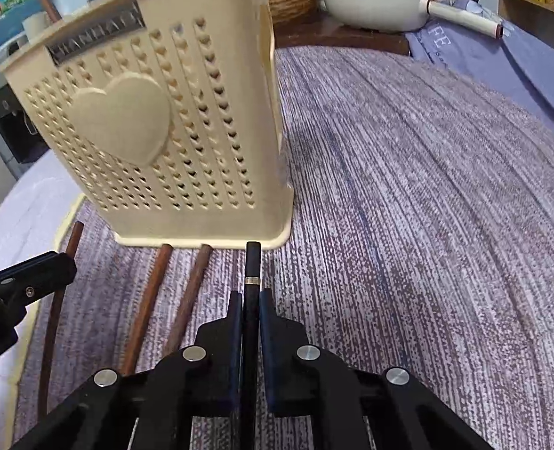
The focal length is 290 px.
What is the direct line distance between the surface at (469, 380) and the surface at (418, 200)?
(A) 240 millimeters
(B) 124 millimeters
B
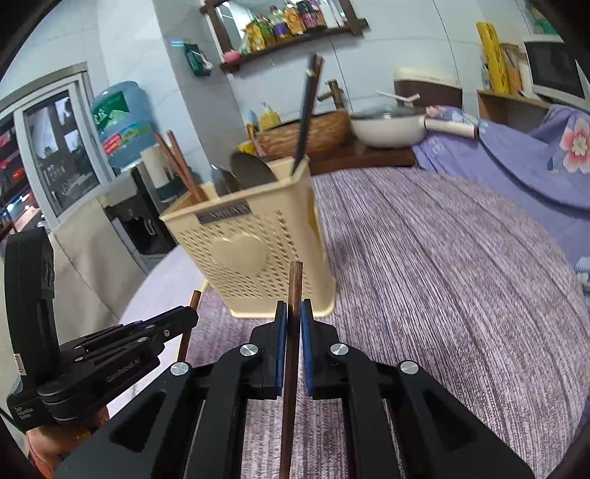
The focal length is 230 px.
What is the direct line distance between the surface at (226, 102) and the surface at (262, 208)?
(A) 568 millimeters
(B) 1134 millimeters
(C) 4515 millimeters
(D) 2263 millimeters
B
